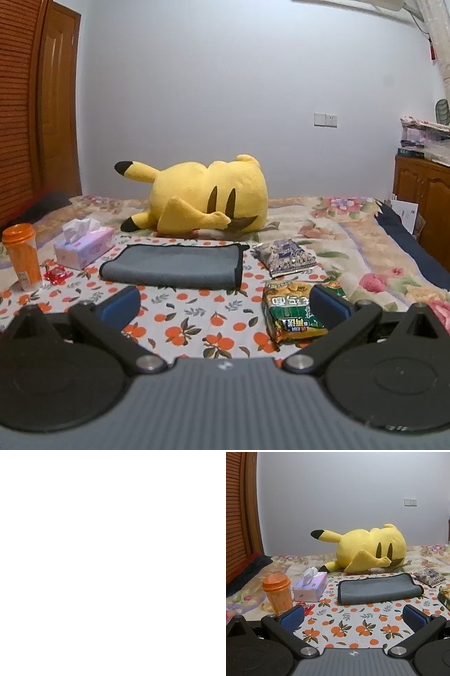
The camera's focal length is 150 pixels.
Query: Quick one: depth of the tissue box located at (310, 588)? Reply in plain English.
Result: That's 1.7 ft.
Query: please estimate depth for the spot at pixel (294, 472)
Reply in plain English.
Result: Approximately 5.4 ft.
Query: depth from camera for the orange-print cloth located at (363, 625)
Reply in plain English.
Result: I'd estimate 1.3 ft.
